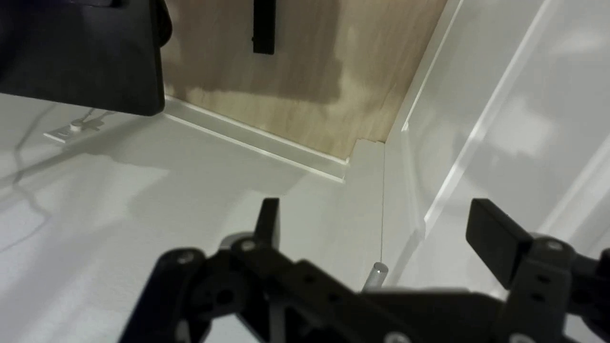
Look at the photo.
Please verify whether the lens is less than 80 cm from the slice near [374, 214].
This photo doesn't show any slice.
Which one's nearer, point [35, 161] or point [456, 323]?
Point [456, 323].
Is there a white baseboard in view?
Yes.
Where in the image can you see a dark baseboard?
I can't spot any dark baseboard.
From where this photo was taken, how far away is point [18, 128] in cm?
103.6 cm.
